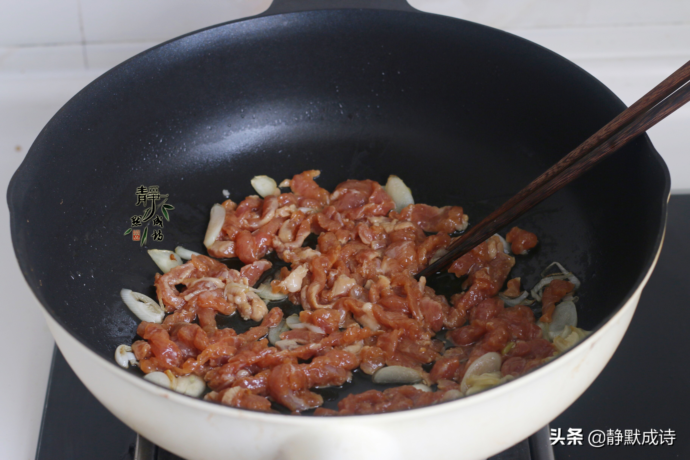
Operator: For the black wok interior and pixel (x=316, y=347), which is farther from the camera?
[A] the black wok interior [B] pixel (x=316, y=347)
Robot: [A]
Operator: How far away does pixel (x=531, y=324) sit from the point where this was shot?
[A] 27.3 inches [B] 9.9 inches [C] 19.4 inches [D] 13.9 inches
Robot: [D]
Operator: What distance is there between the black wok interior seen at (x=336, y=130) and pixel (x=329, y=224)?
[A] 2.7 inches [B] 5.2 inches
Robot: [A]
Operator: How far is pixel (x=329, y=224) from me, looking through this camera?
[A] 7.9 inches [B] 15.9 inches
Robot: [B]
